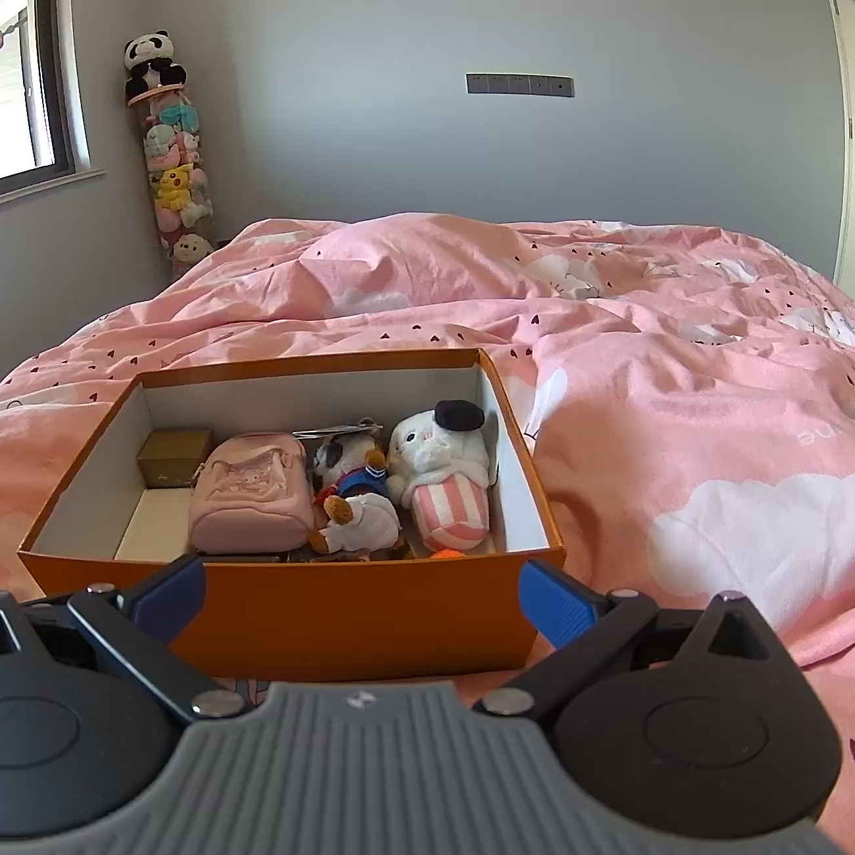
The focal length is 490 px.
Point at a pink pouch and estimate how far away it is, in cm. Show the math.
Location: (254, 500)
Edge pixels: (192, 496), (312, 490)
Size in pixels = √((312 - 192)² + (496 - 490)²) = 120 px
Physical size ≈ 8.9 cm
Depth = focal length × physical size / size in pixels = 490 × 8.9 / 120 = 36.3 cm
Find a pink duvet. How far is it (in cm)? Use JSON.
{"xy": [703, 399], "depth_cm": 32.0}
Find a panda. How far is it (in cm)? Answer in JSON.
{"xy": [148, 54], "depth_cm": 149.9}
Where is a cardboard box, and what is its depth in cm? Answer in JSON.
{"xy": [444, 615], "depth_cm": 23.6}
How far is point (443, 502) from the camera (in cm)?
33.5
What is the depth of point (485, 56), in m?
1.505
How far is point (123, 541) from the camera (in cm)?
35.2
